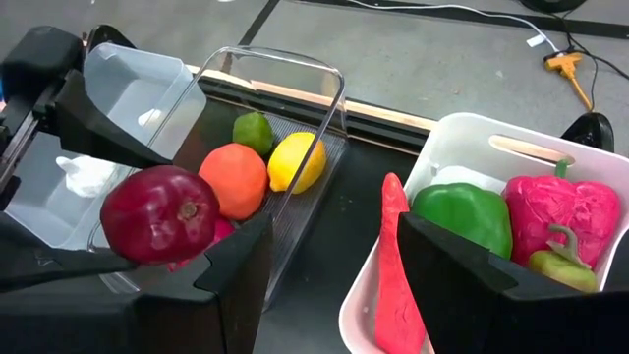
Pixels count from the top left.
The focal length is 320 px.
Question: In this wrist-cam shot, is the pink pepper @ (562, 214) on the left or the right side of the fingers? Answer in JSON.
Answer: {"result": "right"}

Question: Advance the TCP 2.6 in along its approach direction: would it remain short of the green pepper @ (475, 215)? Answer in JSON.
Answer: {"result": true}

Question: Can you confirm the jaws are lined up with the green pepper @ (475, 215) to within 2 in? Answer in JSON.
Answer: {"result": false}

